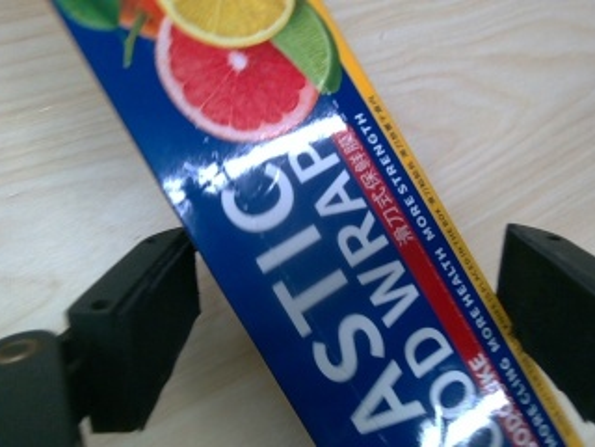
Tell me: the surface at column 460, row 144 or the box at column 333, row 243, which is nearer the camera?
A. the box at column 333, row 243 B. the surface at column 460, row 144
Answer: A
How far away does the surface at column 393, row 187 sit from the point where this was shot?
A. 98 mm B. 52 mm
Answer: A
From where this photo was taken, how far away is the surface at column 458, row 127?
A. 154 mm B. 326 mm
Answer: A
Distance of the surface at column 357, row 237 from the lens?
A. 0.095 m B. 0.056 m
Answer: A
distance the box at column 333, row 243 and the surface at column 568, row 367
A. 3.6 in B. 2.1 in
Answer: B
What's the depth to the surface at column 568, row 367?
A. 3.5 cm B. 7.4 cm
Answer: B
